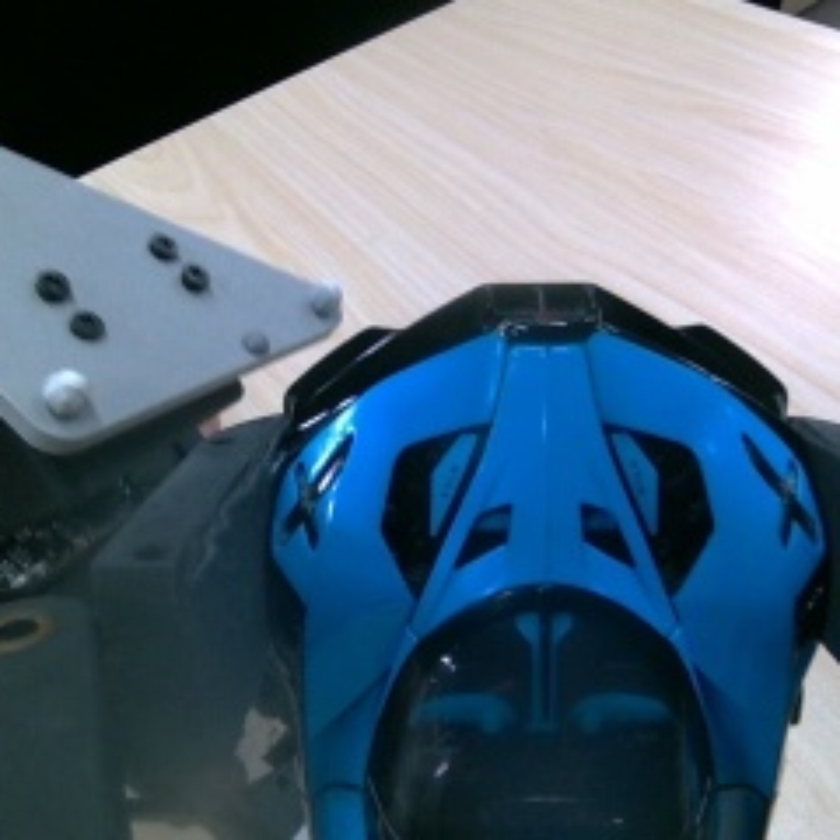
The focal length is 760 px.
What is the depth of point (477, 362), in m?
0.077
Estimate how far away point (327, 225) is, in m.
0.389
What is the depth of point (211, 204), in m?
0.419
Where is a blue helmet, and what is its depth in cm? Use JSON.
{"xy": [547, 533], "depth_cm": 7.3}
